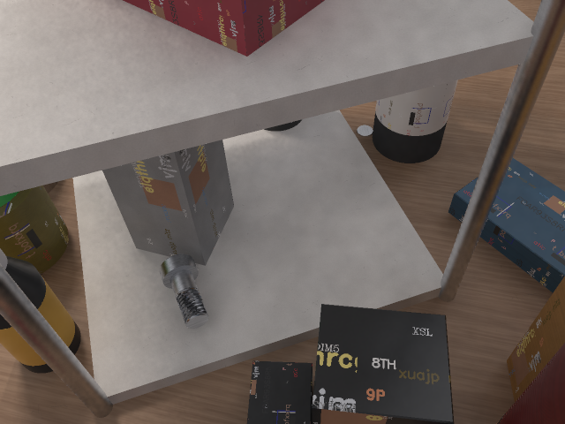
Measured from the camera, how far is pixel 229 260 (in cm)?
47.9

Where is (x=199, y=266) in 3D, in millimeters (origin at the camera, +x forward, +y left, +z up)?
(476, 75, -49)

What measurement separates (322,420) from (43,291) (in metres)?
0.225

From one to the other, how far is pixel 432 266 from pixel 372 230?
0.206 feet

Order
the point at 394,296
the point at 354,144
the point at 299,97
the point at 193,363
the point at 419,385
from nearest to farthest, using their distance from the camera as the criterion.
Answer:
the point at 299,97 < the point at 419,385 < the point at 193,363 < the point at 394,296 < the point at 354,144

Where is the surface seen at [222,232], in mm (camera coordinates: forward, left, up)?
(499, 57, -20)

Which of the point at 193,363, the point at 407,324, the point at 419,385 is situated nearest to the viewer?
the point at 419,385

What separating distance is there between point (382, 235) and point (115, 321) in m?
0.249

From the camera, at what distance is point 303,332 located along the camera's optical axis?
1.412ft

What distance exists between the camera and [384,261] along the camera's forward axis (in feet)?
1.545

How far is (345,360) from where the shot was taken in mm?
306

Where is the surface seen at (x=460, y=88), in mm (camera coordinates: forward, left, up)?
(646, -218, 151)

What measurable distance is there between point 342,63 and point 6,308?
21.5 cm

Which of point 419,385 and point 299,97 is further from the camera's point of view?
point 419,385

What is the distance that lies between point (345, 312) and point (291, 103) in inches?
5.57

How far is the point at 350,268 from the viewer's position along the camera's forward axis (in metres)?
0.468

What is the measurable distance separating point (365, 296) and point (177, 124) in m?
0.268

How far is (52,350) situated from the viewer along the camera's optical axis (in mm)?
321

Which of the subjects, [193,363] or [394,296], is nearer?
[193,363]

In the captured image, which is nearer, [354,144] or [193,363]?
[193,363]

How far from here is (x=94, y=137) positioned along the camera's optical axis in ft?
0.757

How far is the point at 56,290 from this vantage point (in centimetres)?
48.5

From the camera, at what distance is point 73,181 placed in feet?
1.804
